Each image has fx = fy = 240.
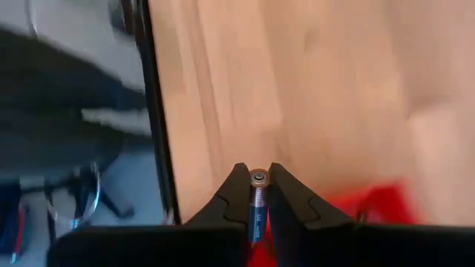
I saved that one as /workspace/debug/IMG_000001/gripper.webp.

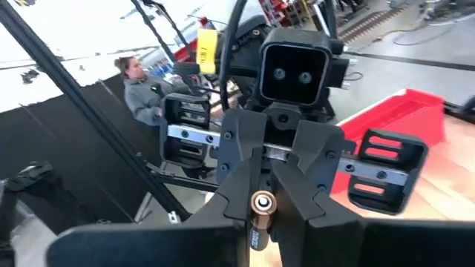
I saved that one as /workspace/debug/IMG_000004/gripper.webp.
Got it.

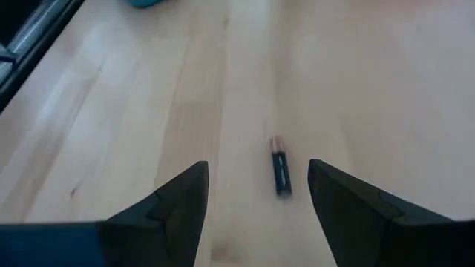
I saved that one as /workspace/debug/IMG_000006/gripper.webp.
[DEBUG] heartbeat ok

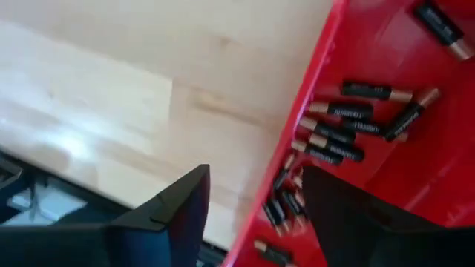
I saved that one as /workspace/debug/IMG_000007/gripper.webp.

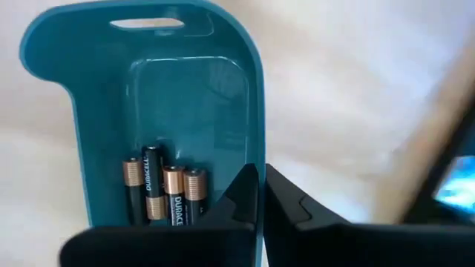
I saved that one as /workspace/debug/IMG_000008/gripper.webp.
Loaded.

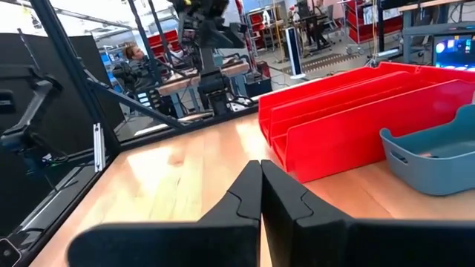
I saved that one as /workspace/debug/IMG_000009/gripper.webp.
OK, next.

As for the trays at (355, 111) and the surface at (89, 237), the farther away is the trays at (355, 111).
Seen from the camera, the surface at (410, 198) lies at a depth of 284mm.
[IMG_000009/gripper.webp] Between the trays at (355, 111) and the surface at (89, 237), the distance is 354mm.
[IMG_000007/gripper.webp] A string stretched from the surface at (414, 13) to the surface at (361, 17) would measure 28mm.
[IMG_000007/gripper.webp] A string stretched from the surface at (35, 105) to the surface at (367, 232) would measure 360mm.
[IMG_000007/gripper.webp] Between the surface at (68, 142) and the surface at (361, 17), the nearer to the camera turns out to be the surface at (361, 17).
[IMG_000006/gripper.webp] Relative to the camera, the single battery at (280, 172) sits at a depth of 167mm.
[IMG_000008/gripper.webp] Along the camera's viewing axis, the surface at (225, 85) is 160mm out.
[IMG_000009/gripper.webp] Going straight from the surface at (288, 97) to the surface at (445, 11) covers 3907mm.
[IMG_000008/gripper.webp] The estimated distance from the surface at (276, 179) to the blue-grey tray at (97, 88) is 120mm.
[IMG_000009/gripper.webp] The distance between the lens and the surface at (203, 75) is 700mm.
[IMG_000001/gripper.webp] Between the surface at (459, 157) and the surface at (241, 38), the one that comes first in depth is the surface at (459, 157).
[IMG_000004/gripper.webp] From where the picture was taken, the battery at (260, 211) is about 87mm away.
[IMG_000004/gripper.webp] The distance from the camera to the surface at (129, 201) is 2453mm.
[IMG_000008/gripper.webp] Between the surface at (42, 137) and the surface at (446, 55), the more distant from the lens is the surface at (446, 55).
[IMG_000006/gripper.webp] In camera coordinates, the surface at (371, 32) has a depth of 246mm.
